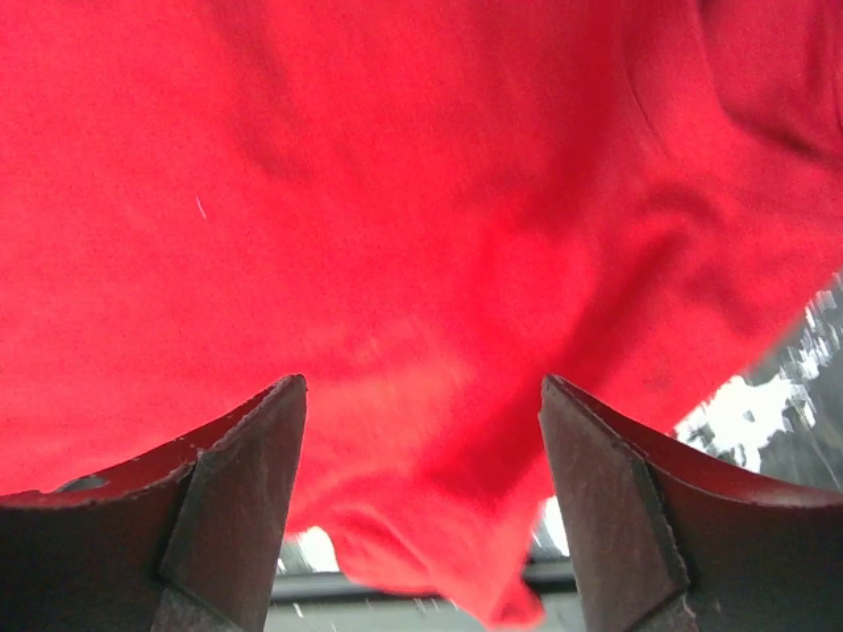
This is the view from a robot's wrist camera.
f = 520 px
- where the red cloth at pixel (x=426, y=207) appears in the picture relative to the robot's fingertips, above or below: above
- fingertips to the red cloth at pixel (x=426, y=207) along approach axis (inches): 3
